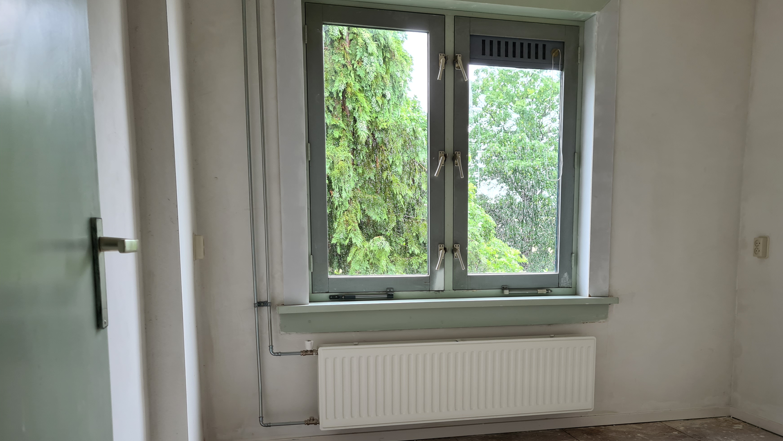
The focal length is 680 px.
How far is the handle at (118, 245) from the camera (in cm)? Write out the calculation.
Edge pixels: (98, 243), (138, 246)
Actual size ≈ 6.3 cm
Size in pixels = √((138 − 98)² + (246 − 243)²) = 40 px
Distance from the camera = focal length × actual size / size in pixels = 680 × 6.3 / 40 = 107.1 cm
